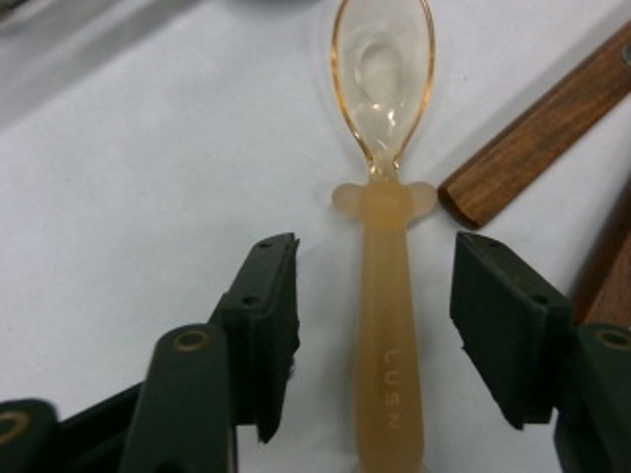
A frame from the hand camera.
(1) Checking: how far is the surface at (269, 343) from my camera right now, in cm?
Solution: ~7 centimetres
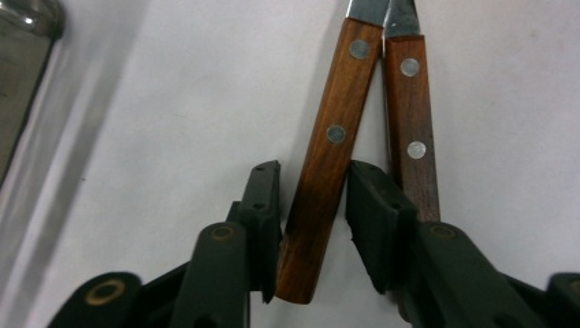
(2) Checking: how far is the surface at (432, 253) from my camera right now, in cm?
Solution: ~6 centimetres
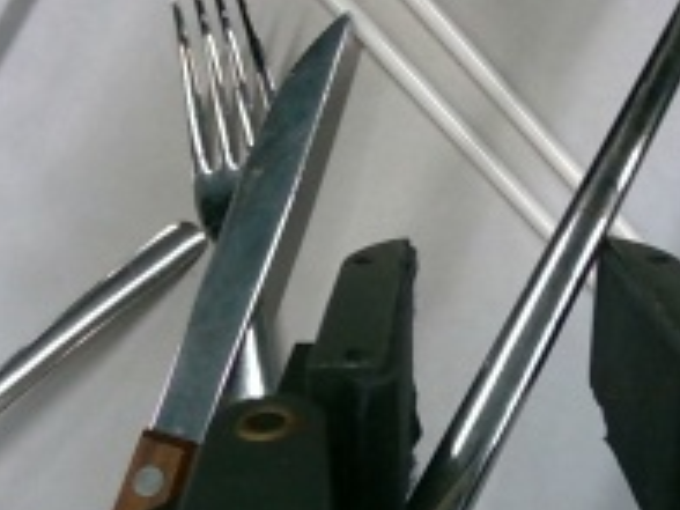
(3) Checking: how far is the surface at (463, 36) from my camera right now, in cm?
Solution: ~19 centimetres
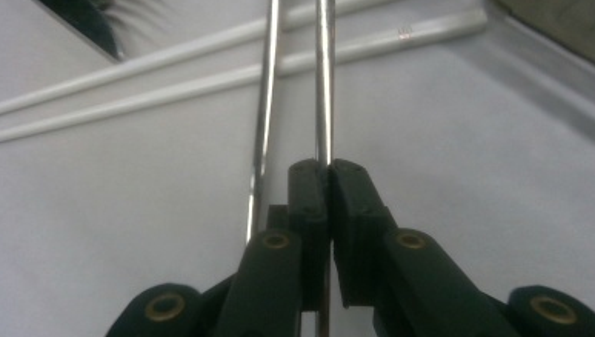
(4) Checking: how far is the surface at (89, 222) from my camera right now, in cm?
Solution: ~14 centimetres
